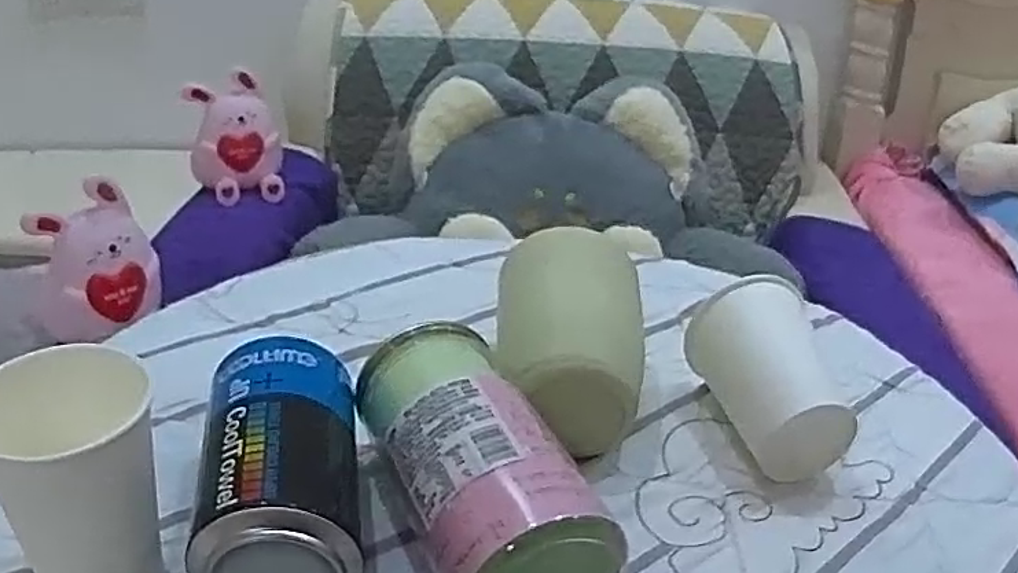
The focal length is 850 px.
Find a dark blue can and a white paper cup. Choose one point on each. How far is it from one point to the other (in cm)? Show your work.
Dark blue can: at (276, 480), depth ≈ 29.3 cm
White paper cup: at (66, 476), depth ≈ 26.5 cm
Gap in the image plane ≈ 6.8 cm
Depth gap = 29.3 − 26.5 = 2.8 cm
Distance = √(gap in the image plane² + depth gap²) = √(6.8² + 2.8²) = 7.4 cm
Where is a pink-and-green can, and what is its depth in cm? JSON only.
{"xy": [489, 503], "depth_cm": 28.8}
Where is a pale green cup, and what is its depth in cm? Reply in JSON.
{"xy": [568, 340], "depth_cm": 38.1}
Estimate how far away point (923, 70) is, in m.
1.111
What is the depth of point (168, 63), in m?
1.379
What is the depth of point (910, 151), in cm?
116.9
